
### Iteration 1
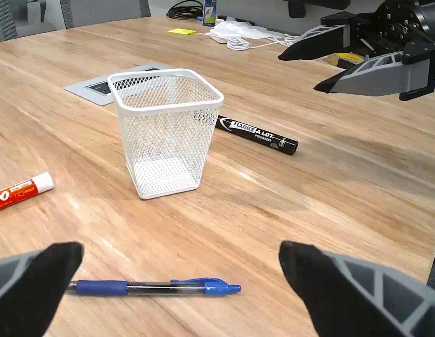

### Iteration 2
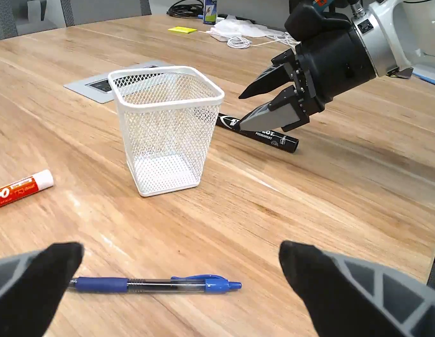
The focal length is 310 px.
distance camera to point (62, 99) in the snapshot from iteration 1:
50.5 cm.

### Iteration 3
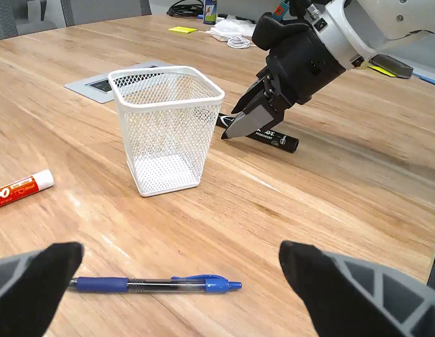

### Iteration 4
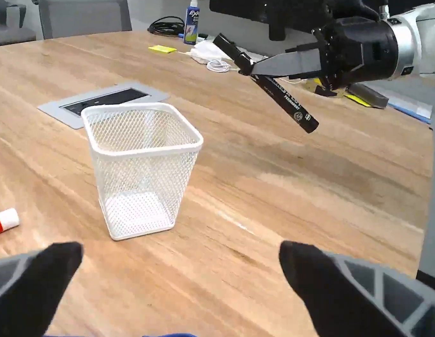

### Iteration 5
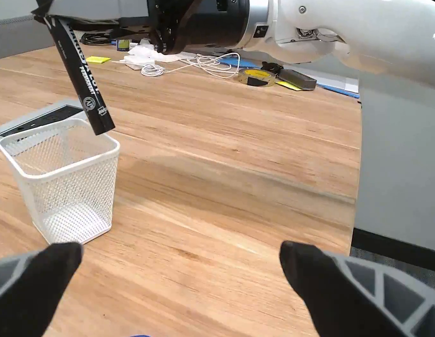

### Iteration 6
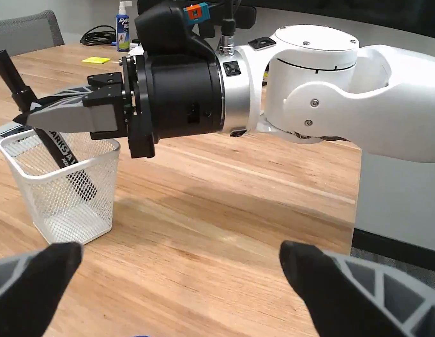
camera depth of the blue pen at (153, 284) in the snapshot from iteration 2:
23.0 cm.
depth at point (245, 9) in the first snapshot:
131.7 cm.
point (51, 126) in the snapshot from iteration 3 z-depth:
41.9 cm.
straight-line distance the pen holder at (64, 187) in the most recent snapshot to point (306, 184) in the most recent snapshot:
35.3 cm.
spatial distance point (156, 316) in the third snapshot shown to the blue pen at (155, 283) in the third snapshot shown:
2.4 cm.
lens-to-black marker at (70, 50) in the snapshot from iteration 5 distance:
23.1 cm.
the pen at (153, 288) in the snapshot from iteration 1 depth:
23.0 cm.
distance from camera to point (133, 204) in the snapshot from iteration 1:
31.4 cm.
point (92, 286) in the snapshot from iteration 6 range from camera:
28.0 cm.
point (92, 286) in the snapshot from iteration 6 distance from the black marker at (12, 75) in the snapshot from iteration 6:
20.3 cm.
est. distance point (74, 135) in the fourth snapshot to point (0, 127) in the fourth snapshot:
12.0 cm.
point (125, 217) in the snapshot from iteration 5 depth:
36.8 cm.
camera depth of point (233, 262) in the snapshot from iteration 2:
26.7 cm.
